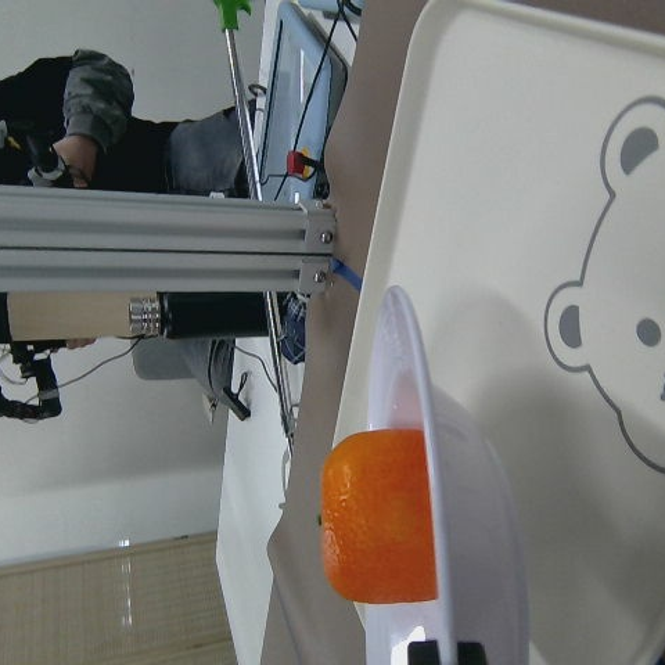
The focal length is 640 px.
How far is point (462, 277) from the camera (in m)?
0.310
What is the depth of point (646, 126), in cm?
20.9
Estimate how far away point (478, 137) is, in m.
0.298
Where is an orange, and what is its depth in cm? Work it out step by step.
Position in the image: (377, 492)
Edge pixels: (369, 431), (382, 603)
Span in the image = √((382 − 369)² + (603 − 431)²) = 172 px
Physical span ≈ 6.3 cm
Depth = focal length × physical span / span in the image = 640 × 6.3 / 172 = 23.4 cm
